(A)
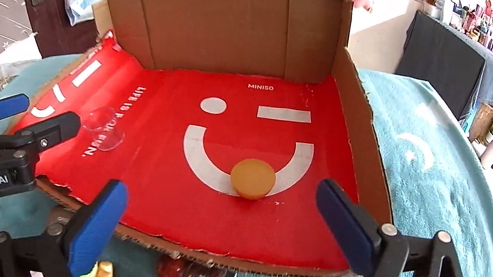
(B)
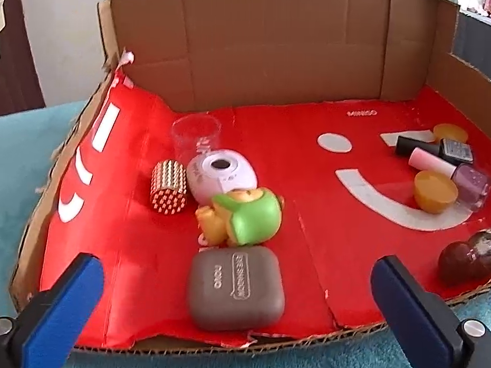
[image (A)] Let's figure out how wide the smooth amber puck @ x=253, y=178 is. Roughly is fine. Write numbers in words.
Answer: thirty-seven millimetres
